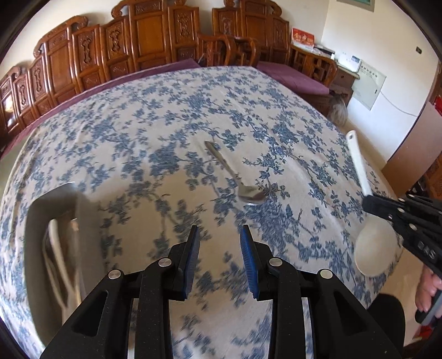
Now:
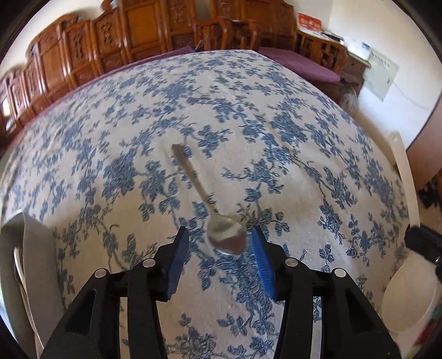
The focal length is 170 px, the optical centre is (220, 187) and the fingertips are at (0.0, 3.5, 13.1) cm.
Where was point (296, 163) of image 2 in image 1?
[291, 156]
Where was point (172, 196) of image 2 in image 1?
[210, 174]
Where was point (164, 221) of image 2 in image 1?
[207, 190]
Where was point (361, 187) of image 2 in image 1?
[339, 174]
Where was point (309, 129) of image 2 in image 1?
[300, 134]
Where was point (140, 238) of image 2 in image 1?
[189, 202]
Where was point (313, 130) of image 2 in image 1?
[303, 135]
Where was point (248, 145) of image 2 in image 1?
[258, 144]
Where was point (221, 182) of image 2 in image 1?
[243, 166]
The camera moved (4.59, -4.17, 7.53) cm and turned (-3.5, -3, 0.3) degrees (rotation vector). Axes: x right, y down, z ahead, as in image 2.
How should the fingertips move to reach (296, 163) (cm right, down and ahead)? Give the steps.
Match in image 1: (291, 156)
Lens distortion: too large to triangulate
Estimated depth ≈ 18.5 cm
Right of the camera ≈ 9.0 cm
Down from the camera ≈ -2.9 cm
Offset = (right, down, depth) - fingertips = (9.0, -2.9, 18.5) - (0.0, 3.5, 13.1) = (9.0, -6.4, 5.4) cm
Between the fingers? no
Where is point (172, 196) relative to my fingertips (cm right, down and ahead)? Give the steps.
Match in image 1: (210, 174)
Lens distortion: small
Without the rotation = (210, 174) rotated by (3.5, 3, -0.3) degrees = (219, 164)
Parallax in x = 219 - 172 = 47 px
Pixels from centre = 219 - 220 = -1 px
Depth = (focal length · move right - pixels from centre · move ahead) / parallax = (170 · 4.59 - (-1) · 7.53) / 47 = (780.3 - (-7.53)) / 47 = 787.83 / 47 = 16.8 cm
Right of the camera ≈ -4.9 cm
Down from the camera ≈ 0.8 cm
Offset = (right, down, depth) - fingertips = (-4.9, 0.8, 16.8) - (0.0, 3.5, 13.1) = (-4.9, -2.7, 3.7) cm
Between the fingers? no
